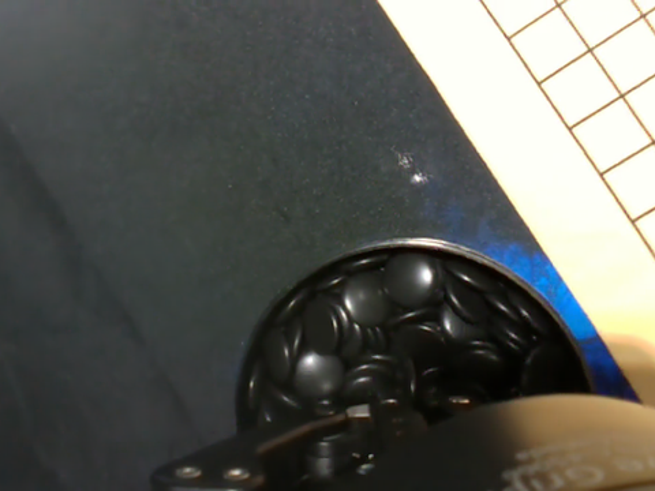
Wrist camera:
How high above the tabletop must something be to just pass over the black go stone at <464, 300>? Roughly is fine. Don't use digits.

two inches

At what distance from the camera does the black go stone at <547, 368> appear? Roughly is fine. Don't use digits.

eight inches

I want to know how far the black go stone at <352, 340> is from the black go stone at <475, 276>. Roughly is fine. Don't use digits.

two inches

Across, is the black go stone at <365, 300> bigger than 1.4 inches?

no

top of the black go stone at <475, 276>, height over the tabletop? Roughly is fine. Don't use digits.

two inches

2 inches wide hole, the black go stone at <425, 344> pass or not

yes

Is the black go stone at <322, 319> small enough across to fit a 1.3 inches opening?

yes

